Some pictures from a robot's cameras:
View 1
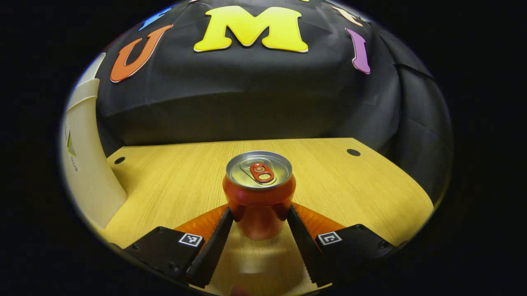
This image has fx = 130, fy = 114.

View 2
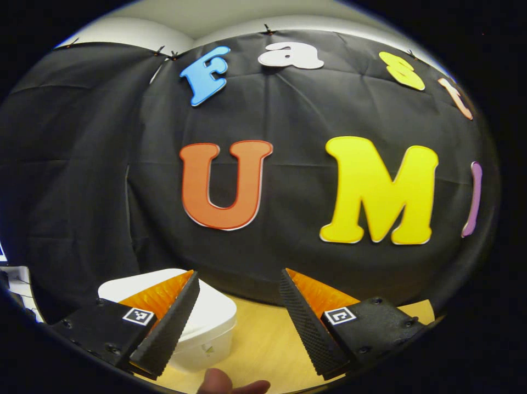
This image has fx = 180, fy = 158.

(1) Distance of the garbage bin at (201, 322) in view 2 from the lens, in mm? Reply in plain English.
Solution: The image puts the garbage bin at (201, 322) in view 2 at a depth of 190 mm.
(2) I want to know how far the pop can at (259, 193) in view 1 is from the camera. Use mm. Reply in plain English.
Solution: The pop can at (259, 193) in view 1 sits 91 mm from the camera.
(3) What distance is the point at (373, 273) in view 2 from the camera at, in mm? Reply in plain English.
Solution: The distance between the lens and the point at (373, 273) in view 2 is 353 mm.
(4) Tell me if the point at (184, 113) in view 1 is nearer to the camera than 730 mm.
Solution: Yes.
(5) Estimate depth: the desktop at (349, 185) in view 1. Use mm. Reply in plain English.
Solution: The desktop at (349, 185) in view 1 appears at a camera distance of 230 mm.
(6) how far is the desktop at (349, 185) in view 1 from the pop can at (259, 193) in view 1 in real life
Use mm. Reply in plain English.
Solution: distance from the pop can at (259, 193) in view 1 to the desktop at (349, 185) in view 1 is roughly 240 mm
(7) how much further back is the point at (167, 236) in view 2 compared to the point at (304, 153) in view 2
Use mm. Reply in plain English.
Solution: Depth-wise, the point at (167, 236) in view 2 exceeds the point at (304, 153) in view 2 by 137 mm.
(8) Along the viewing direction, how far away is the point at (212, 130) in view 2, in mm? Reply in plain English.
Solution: The estimated depth of the point at (212, 130) in view 2 from the camera is 486 mm.
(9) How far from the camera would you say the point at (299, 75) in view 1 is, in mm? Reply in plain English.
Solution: Along the camera's viewing axis, the point at (299, 75) in view 1 is 325 mm out.
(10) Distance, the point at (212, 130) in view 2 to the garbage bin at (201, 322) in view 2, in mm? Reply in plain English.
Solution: Between the point at (212, 130) in view 2 and the garbage bin at (201, 322) in view 2, the distance is 545 mm.
